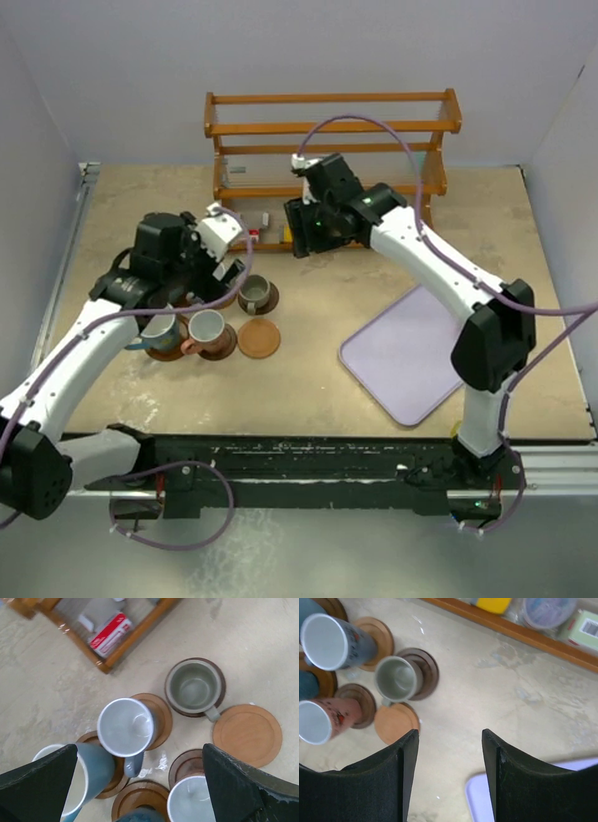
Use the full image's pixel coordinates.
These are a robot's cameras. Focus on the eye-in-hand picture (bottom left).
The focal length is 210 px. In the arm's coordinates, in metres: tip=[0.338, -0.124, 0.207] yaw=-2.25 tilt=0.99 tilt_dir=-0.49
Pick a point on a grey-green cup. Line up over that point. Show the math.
Grey-green cup: pixel (194, 686)
Spot straight below the gripper: (178, 745)
Offset right in the image ≈ 0.028 m
Offset up in the image ≈ 0.085 m
Image right, in the arm's axes = (cos(yaw), sin(yaw)) = (cos(-2.25), sin(-2.25)) = (-0.628, -0.778)
Image up, in the arm's axes = (-sin(yaw), cos(yaw)) = (0.778, -0.628)
Move = offset right · image right + offset up · image up = 0.028 · (-0.628, -0.778) + 0.085 · (0.778, -0.628) = (0.049, -0.075) m
Goal = tip + move = (0.338, -0.124) + (0.049, -0.075) = (0.387, -0.199) m
Length of the move = √(0.049² + (-0.075)²) = 0.090 m
Lined up already (within 0.02 m)? 0.090 ≥ 0.02, so no
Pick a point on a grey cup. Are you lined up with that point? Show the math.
Grey cup: pixel (126, 726)
Spot straight below the gripper: (178, 745)
Offset right in the image ≈ -0.070 m
Offset up in the image ≈ 0.026 m
Image right, in the arm's axes = (cos(yaw), sin(yaw)) = (cos(-2.25), sin(-2.25)) = (-0.628, -0.778)
Image up, in the arm's axes = (-sin(yaw), cos(yaw)) = (0.778, -0.628)
Move = offset right · image right + offset up · image up = -0.070 · (-0.628, -0.778) + 0.026 · (0.778, -0.628) = (0.064, 0.038) m
Goal = tip + move = (0.338, -0.124) + (0.064, 0.038) = (0.402, -0.086) m
Length of the move = √(0.064² + 0.038²) = 0.074 m
Lined up (within 0.02 m)? 0.074 ≥ 0.02, so no
